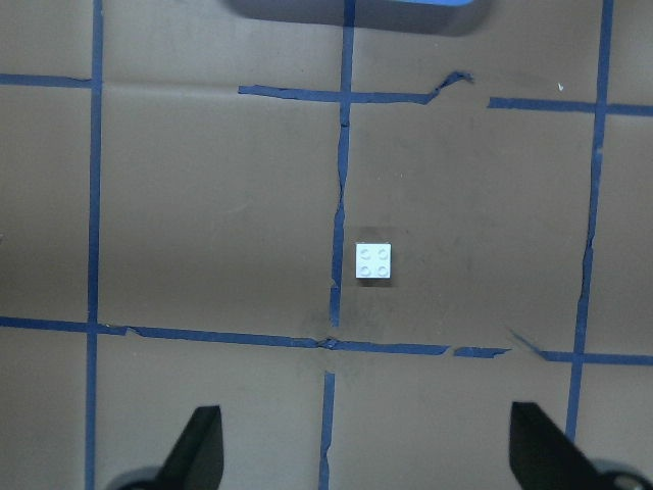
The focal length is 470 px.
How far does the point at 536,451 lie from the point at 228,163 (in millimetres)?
387

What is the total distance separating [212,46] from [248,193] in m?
0.143

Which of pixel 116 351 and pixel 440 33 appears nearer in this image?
pixel 440 33

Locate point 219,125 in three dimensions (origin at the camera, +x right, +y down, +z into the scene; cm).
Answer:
(-10.8, -11.2, 45.3)

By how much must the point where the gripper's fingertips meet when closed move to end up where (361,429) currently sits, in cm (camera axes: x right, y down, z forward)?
(1.8, 12.6, 30.9)

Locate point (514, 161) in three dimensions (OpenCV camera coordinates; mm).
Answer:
(173, -76, 448)

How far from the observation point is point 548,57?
44.0cm

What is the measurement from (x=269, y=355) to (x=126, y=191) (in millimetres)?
214

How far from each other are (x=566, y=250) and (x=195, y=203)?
1.184 feet

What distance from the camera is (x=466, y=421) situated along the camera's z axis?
46.5 cm

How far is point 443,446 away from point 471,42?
0.391 meters

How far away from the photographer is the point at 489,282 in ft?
1.496

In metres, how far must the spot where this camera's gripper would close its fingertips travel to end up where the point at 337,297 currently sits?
0.301

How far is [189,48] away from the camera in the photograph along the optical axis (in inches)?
17.66

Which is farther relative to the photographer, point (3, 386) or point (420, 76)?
point (3, 386)

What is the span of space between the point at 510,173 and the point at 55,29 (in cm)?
45.8

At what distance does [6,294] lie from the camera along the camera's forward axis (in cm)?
47.0

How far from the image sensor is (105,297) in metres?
0.467

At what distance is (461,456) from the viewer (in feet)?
1.535

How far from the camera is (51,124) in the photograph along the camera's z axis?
0.457 meters

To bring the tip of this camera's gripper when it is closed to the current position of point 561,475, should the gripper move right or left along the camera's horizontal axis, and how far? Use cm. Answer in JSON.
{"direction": "right", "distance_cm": 4.4}

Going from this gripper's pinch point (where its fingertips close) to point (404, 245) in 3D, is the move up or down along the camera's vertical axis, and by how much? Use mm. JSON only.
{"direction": "up", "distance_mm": 57}

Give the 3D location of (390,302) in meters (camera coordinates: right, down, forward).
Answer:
(0.056, 0.059, 0.460)

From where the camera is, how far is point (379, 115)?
1.470 ft
